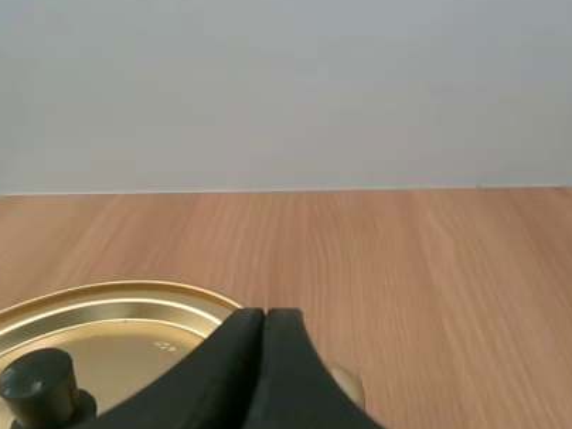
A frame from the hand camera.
Input: In the actual world, the dark knob near (40, 390) is how far from point (190, 126), in millimeters? A rough figure will do.
Output: 331 mm
Input: In the actual world, point (285, 292) is how far from point (136, 231), in millimeters? A rough figure will do.
Output: 152 mm
Input: In the actual world, point (496, 334) is how far from point (71, 269), in millimeters? A rough figure will do.
Output: 299 mm
Input: In the actual world, point (164, 323) is how far from point (215, 302), in millimeters? A rough figure will do.
Output: 24 mm
Input: Depth reading at the dark knob near (40, 390), in millimeters? A rough figure will do.
Output: 177 mm
Input: Depth estimate for point (136, 231), please. Use millimeters. A rough figure will do.
Output: 458 mm
